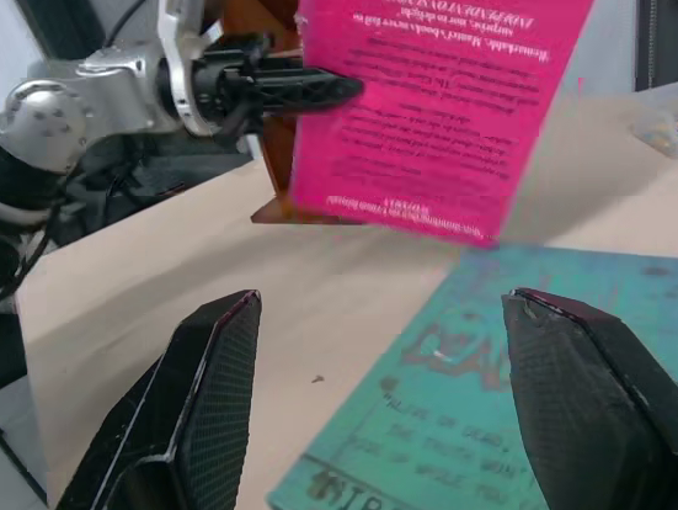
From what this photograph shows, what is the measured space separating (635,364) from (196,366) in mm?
62

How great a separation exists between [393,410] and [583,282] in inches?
5.98

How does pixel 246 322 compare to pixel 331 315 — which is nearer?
pixel 246 322

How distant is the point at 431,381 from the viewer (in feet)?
0.900

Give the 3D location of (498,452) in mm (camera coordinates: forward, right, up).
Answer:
(224, 75, -92)

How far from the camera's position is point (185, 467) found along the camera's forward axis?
60 millimetres

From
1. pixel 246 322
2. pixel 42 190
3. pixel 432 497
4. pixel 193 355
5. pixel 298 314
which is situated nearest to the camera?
pixel 193 355

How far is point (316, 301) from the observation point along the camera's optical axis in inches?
16.75

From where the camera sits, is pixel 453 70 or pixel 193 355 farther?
pixel 453 70

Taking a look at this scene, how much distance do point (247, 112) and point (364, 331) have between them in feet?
0.596

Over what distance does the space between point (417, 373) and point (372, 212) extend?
128 millimetres

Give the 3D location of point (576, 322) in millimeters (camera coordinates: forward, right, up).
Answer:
(76, 38, -11)

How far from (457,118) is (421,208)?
0.069 meters

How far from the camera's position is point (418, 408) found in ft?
0.853

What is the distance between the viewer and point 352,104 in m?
0.316

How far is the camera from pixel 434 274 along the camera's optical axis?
41.1 cm

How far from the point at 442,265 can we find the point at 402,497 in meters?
0.232

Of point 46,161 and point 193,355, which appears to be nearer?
point 193,355

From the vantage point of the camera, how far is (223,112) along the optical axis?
334 millimetres

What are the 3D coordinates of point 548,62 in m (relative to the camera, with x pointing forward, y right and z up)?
(0.276, 0.121, 0.111)

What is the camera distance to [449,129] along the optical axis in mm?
311

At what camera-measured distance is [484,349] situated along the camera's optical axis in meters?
0.284

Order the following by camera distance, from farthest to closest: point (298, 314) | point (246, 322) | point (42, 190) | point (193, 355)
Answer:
point (298, 314), point (42, 190), point (246, 322), point (193, 355)
